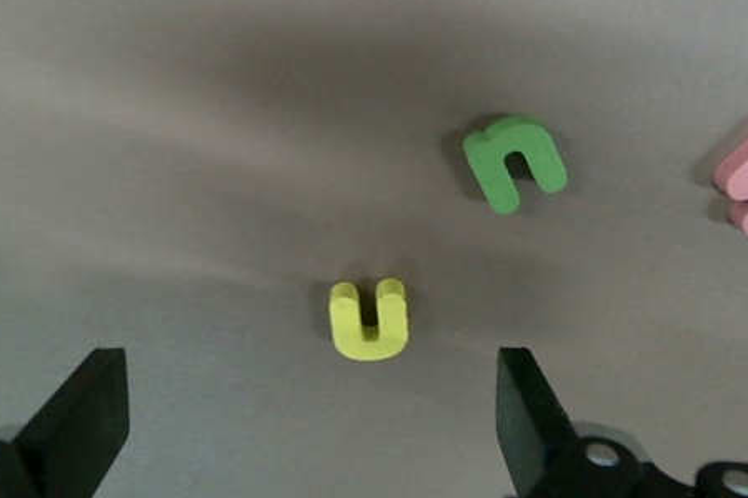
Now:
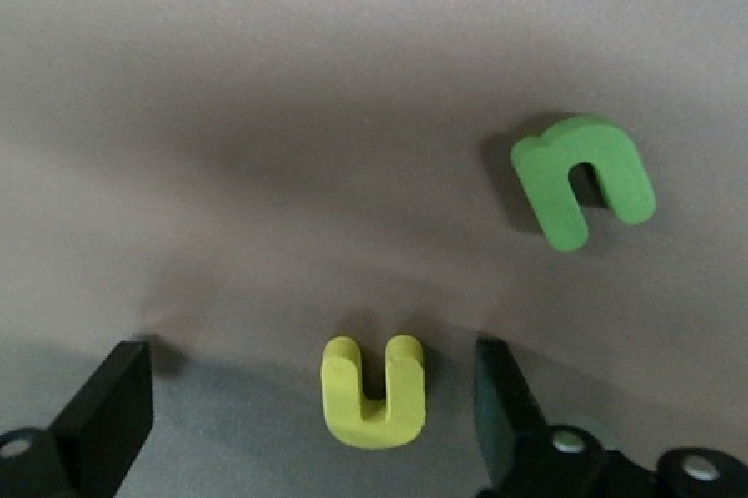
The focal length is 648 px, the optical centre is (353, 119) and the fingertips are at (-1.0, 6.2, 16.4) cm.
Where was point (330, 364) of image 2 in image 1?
[337, 303]
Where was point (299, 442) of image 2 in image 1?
[299, 344]
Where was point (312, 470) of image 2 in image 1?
[312, 368]
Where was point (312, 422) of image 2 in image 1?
[309, 327]
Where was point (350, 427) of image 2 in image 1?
[352, 346]
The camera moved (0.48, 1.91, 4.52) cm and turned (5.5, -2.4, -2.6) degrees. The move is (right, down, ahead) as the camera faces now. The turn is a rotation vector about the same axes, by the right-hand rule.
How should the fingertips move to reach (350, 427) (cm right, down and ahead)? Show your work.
Match in image 1: (352, 346)
Lens distortion: small
With the camera's turn undone = (352, 346) rotated by (-5.5, 2.4, 2.6) degrees = (368, 419)
Parallax in x = 368 - 350 = 18 px
Pixels from centre = 368 - 353 = 15 px
Depth = (focal length * move right - pixels from centre * move ahead) / parallax = (648 * 0.48 - 15 * 4.52) / 18 = (311.04 - 67.8) / 18 = 243.24 / 18 = 13.5 cm
Right of the camera = (x - centre x) * depth / focal length = (350 - 353) * 13.5 / 648 = -0.1 cm
Down from the camera = (y - centre y) * depth / focal length = (427 - 119) * 13.5 / 648 = 6.4 cm
Offset = (right, down, depth) - fingertips = (-0.1, 6.4, 13.5) - (-1.0, 6.2, 16.4) = (0.9, 0.2, -2.9) cm
Is that point where the fingertips would close? maybe
